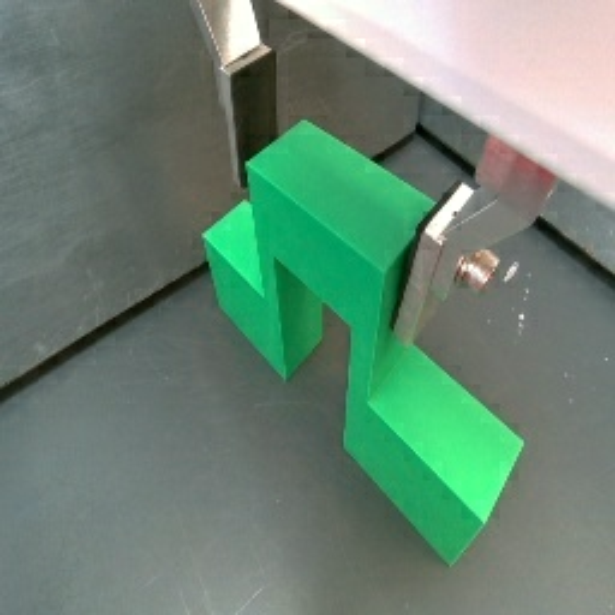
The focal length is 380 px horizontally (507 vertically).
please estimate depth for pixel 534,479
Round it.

Around 17 cm.

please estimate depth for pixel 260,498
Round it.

Around 18 cm.

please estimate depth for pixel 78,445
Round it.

Around 19 cm.

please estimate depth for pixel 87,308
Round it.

Around 22 cm.

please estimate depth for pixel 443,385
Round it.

Around 15 cm.

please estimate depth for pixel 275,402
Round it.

Around 20 cm.

